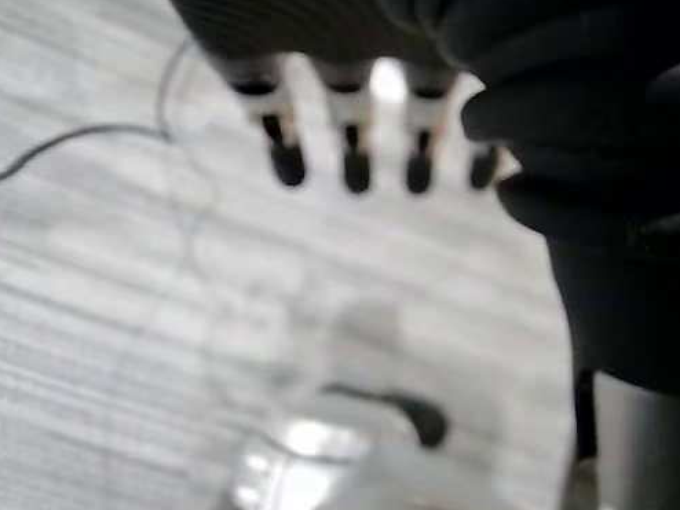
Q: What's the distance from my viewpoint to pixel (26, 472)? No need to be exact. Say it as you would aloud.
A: Forty-seven centimetres.
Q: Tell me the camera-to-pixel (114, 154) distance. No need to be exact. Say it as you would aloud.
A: Fifty-seven centimetres.
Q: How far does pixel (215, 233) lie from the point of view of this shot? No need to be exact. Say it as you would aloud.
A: Fifty-seven centimetres.
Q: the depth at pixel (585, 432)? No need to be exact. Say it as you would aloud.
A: Eight centimetres.
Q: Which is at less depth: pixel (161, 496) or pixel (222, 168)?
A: Pixel (161, 496).
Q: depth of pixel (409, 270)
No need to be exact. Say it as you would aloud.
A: Sixty-one centimetres.
